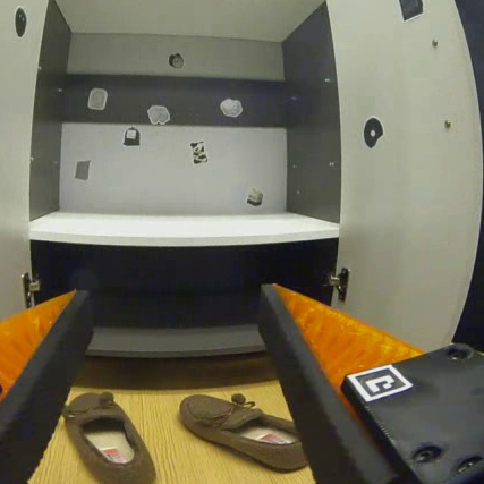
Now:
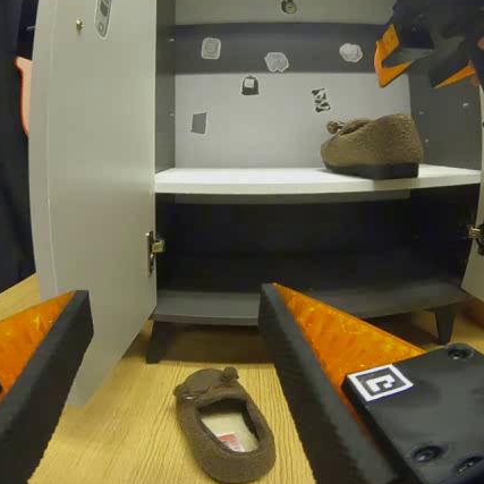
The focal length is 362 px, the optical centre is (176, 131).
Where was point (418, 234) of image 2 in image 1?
[291, 278]
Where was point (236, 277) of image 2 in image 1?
[115, 313]
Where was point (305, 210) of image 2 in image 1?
[178, 255]
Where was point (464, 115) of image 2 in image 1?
[329, 172]
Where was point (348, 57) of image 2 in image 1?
[228, 112]
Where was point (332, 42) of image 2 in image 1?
[214, 97]
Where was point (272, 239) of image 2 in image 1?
[147, 281]
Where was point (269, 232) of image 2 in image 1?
[144, 275]
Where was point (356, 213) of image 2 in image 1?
[228, 259]
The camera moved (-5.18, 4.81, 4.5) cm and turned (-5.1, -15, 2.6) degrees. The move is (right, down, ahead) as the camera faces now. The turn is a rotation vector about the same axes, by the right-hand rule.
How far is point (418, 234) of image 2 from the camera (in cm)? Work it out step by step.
In image 1: (291, 278)
Lens distortion: too large to triangulate
Estimated depth ≈ 58.0 cm
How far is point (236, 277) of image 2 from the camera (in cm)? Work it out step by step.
In image 1: (115, 313)
Lens distortion: too large to triangulate
Estimated depth ≈ 57.4 cm
